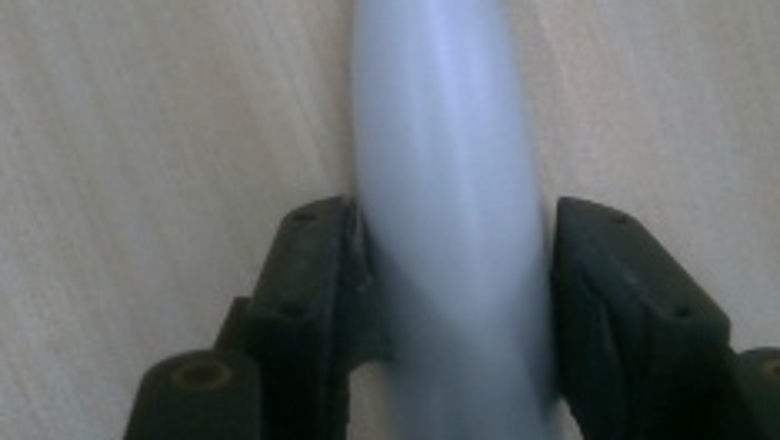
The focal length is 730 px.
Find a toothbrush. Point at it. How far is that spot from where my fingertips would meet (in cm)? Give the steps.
Where the fingertips would meet: at (442, 248), depth ~ 11.2 cm
Toothbrush: at (448, 185), depth ~ 8.5 cm
Forward = object depth - fingertip depth = 8.5 - 11.2 = -2.7 cm
Right of the fingertips ~ -0.1 cm
Down from the fingertips ~ -0.9 cm
Straight-line distance = sqrt(forward**2 + right**2 + down**2) = sqrt((-2.7)**2 + (-0.1)**2 + (-0.9)**2) = 2.8 cm
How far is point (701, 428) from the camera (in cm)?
7.1
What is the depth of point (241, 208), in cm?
11.7
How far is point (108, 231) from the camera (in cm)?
11.7
